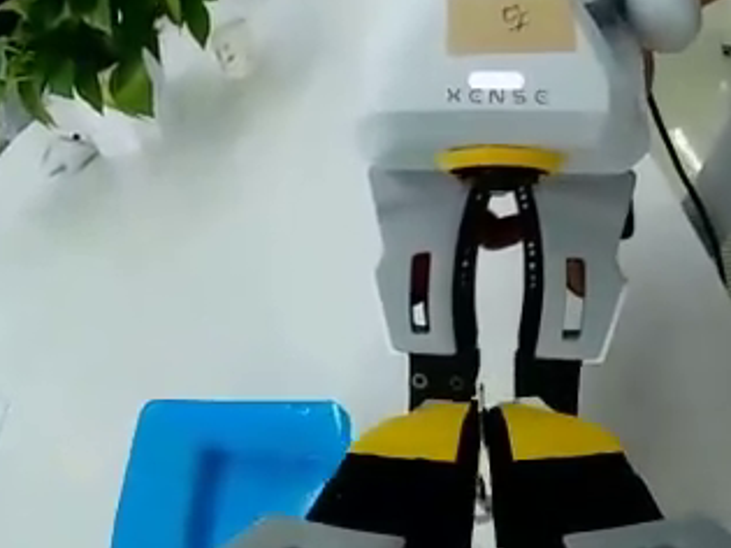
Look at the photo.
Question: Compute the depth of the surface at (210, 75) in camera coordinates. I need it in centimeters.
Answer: About 77cm.

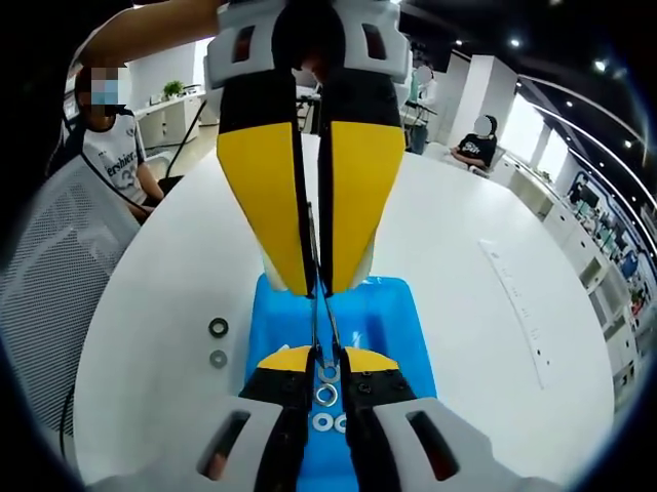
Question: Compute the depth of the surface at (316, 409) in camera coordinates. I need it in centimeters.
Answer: About 13cm.

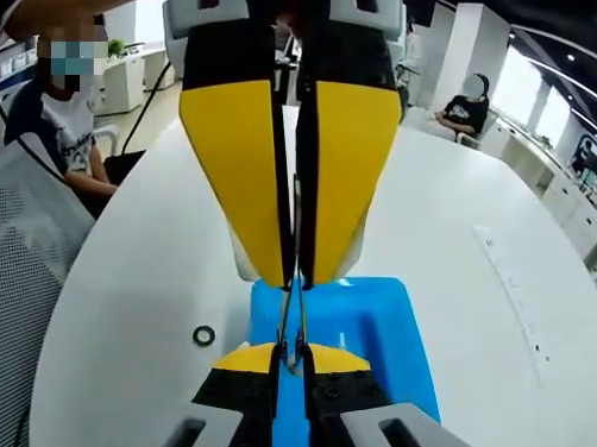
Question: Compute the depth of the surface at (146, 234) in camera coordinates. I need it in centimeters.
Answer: About 25cm.

